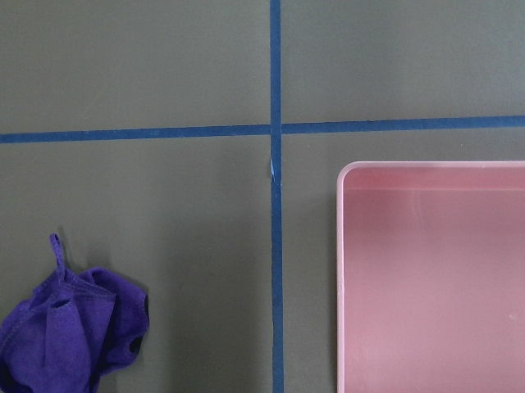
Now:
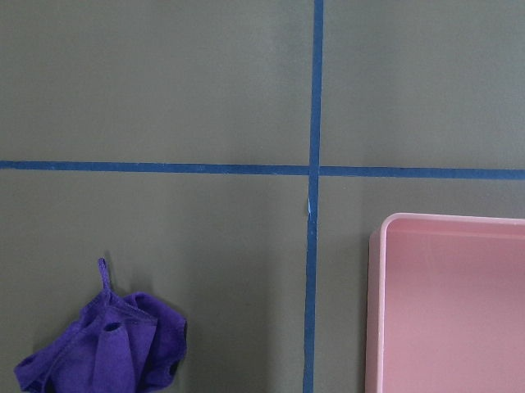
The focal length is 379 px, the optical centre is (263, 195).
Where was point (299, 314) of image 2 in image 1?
[266, 282]
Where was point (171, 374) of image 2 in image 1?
[133, 351]
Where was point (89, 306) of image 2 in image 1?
[43, 285]
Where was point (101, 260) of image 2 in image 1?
[53, 236]
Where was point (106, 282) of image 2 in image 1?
[59, 258]
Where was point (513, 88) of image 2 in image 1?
[486, 28]
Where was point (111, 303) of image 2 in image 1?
[66, 280]
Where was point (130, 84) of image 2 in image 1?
[74, 46]
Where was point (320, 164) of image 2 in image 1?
[282, 121]
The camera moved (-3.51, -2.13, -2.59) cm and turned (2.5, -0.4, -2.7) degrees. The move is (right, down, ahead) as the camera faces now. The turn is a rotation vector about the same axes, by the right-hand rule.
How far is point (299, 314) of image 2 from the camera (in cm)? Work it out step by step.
Match in image 1: (266, 282)
Lens distortion: small
Without the rotation = (266, 282) rotated by (-2.5, 0.4, 2.7) degrees = (264, 300)
Parallax in x = 264 − 299 = -35 px
Pixels from centre = 264 − 263 = 1 px
Depth = (focal length × move right − pixels from centre × move ahead) ÷ parallax = (379 × (-3.51) − 1 × (-2.59)) ÷ (-35) = (-1330.29 − (-2.59)) ÷ (-35) = -1327.7 ÷ (-35) = 37.9 cm
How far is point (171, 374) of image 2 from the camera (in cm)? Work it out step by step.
Match in image 1: (133, 351)
Lens distortion: small
Without the rotation = (133, 351) rotated by (-2.5, 0.4, 2.7) degrees = (126, 364)
Parallax in x = 126 − 171 = -45 px
Pixels from centre = 126 − 263 = -137 px
Depth = (focal length × move right − pixels from centre × move ahead) ÷ parallax = (379 × (-3.51) − (-137) × (-2.59)) ÷ (-45) = (-1330.29 − 354.83) ÷ (-45) = -1685.12 ÷ (-45) = 37.4 cm
